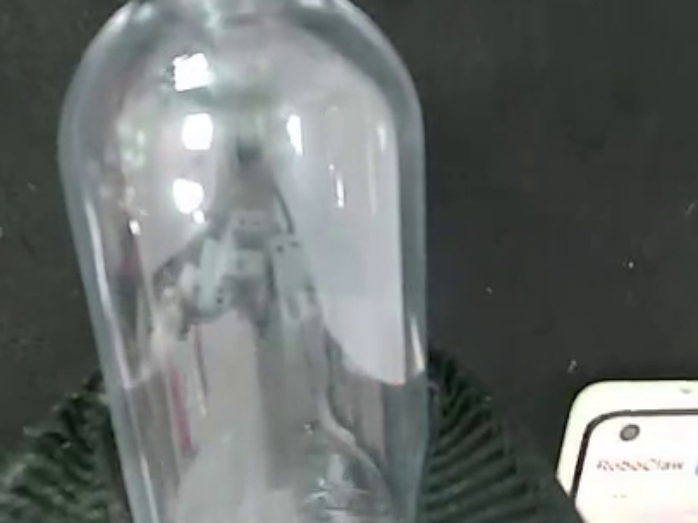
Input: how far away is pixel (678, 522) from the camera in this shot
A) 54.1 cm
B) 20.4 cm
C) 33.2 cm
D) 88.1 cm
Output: B
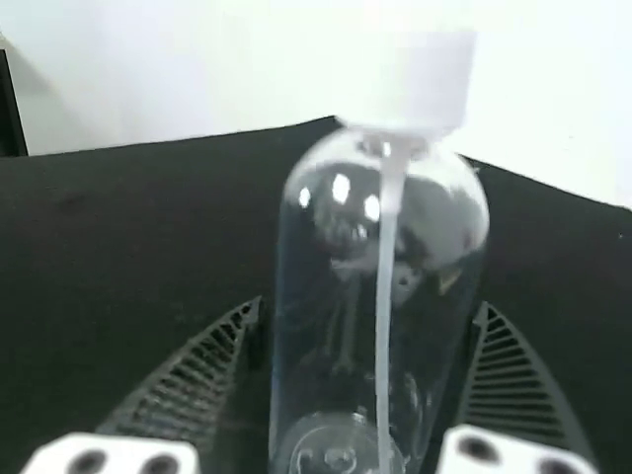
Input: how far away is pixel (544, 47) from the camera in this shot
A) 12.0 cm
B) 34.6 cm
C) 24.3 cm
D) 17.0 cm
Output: B
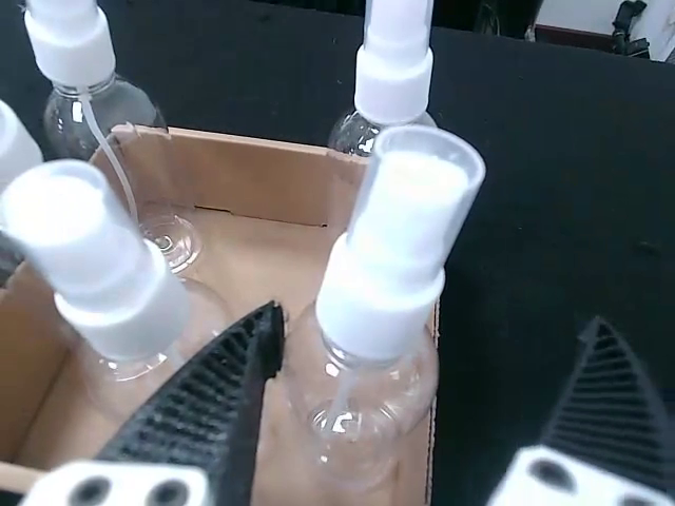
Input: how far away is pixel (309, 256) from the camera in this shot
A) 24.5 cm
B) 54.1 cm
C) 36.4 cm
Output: A
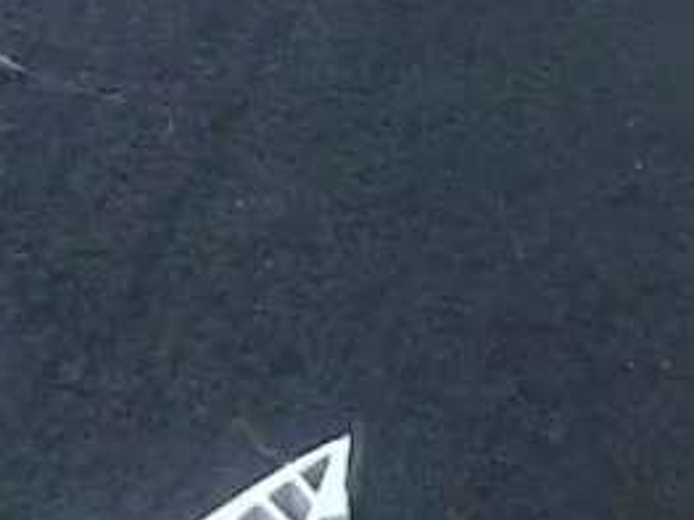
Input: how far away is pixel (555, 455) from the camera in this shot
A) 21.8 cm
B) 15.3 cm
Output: A
